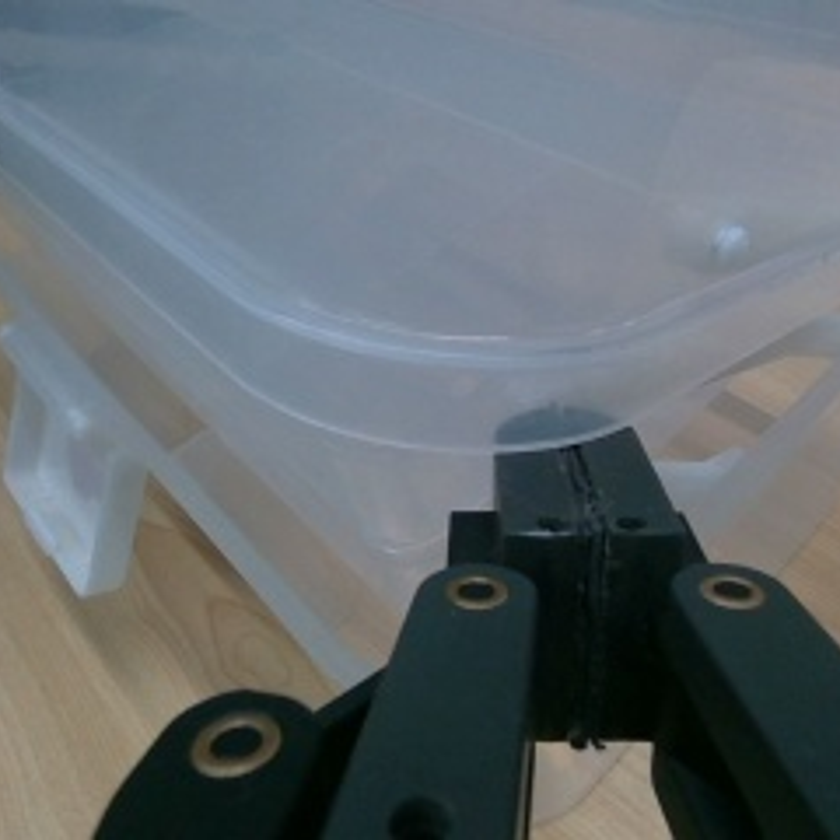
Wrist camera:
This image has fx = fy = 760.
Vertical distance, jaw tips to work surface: 13.4 cm
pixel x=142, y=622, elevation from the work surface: 0.0 cm
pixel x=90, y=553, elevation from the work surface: 6.5 cm
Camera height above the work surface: 22.1 cm
